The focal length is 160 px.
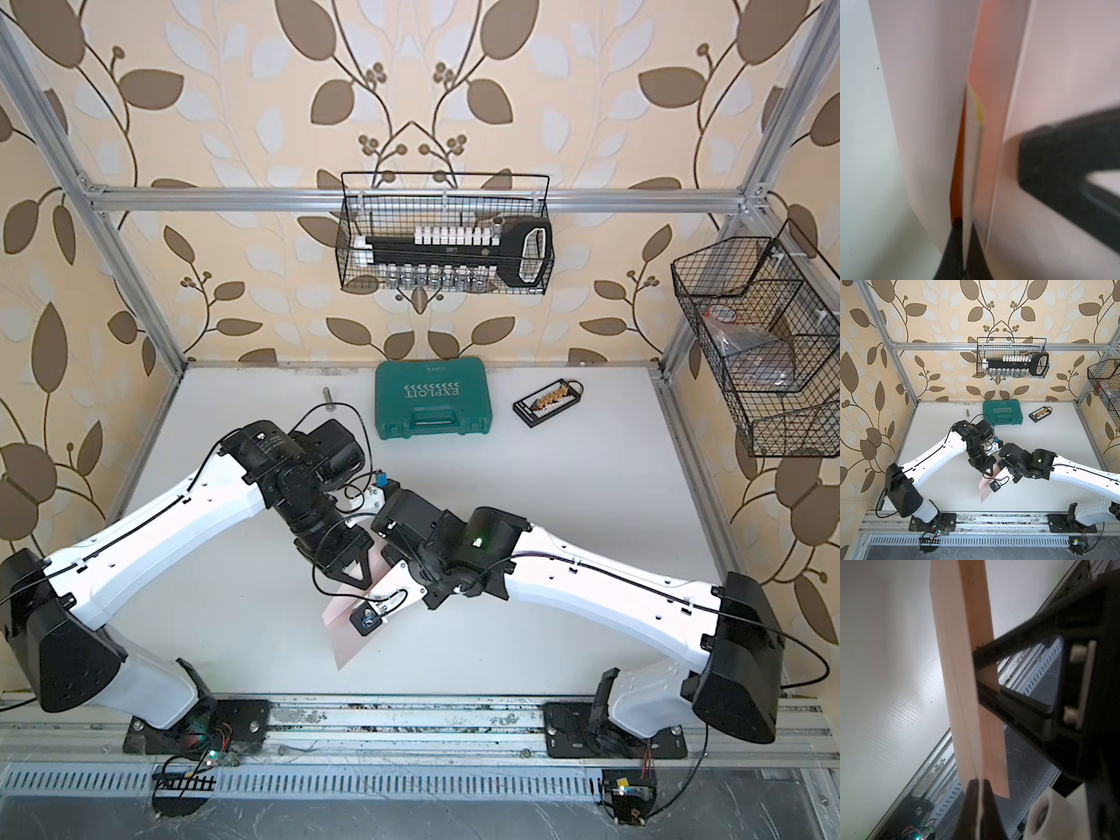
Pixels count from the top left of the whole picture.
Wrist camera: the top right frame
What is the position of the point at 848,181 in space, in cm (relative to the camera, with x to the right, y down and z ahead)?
(-17.4, 5.1, 18.7)

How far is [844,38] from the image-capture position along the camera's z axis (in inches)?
5.75

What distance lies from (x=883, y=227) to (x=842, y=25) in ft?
0.852

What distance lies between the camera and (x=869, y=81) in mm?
171

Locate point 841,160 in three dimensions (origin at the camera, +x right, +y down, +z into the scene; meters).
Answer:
(-0.173, 0.024, 0.176)

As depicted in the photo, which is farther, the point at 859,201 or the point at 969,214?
the point at 859,201

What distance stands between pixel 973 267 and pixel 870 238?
259 mm

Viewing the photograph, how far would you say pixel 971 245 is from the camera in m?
0.072

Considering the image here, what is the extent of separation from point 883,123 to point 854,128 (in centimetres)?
3.3

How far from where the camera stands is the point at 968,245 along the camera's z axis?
0.236 feet

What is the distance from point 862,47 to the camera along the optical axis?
0.518 feet

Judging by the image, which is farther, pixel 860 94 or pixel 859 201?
pixel 859 201

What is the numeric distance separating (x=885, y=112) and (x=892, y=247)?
0.223m

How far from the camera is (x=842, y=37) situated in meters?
0.145

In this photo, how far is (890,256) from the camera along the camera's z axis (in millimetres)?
264

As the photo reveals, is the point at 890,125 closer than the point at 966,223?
No

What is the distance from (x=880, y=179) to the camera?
212 mm
